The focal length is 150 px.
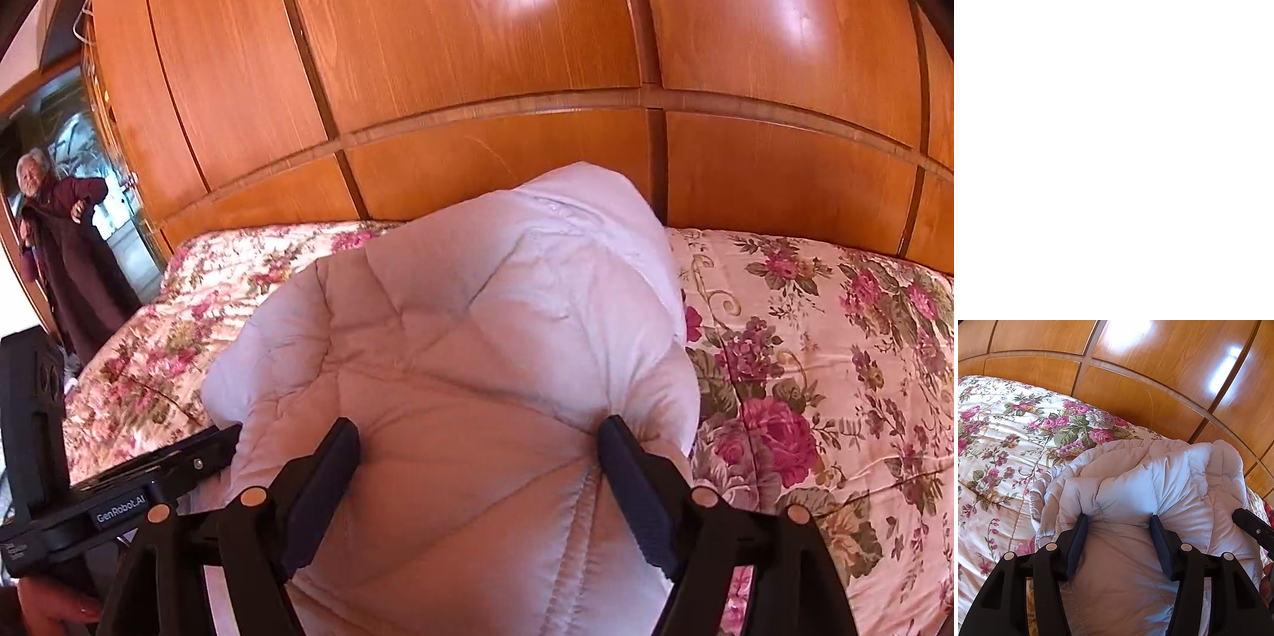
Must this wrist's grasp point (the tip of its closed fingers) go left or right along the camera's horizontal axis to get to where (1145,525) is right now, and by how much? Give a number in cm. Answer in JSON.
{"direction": "right", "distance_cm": 2.4}

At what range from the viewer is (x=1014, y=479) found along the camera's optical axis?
17.4 centimetres

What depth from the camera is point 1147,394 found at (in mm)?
375

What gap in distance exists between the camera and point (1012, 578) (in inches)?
1.82

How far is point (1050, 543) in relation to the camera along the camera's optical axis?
76mm

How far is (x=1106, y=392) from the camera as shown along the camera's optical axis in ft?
1.252

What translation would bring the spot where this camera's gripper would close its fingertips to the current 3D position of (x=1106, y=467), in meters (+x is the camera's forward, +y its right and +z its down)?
(0.013, -0.010, -0.049)

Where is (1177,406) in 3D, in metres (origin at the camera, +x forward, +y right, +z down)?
(0.389, 0.184, -0.216)

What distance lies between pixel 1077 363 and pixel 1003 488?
1.218ft

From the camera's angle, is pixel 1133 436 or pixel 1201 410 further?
pixel 1201 410

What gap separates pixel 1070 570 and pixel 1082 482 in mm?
69

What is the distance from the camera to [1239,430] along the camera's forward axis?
1.303 ft

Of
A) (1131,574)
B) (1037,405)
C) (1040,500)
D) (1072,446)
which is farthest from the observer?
(1037,405)

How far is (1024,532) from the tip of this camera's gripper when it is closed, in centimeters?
10.4

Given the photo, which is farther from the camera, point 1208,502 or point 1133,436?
point 1133,436

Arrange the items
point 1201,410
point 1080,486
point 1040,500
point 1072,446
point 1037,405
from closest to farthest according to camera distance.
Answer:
point 1080,486 → point 1040,500 → point 1072,446 → point 1037,405 → point 1201,410

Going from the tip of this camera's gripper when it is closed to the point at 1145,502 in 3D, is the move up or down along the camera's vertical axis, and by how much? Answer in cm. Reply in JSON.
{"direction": "up", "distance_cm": 1.9}

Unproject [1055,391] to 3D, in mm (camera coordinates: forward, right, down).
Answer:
(377, -182, -264)

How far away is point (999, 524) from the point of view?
127 millimetres

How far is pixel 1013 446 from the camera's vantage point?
8.24 inches

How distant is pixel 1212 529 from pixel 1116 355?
1.407 ft

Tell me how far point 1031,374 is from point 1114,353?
256 millimetres

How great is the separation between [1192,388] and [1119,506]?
1.395 ft

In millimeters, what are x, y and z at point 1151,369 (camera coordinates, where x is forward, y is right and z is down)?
(324, 97, -297)

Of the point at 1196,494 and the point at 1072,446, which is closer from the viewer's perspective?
the point at 1196,494

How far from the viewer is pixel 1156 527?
0.105 m

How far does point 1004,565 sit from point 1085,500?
0.247 ft
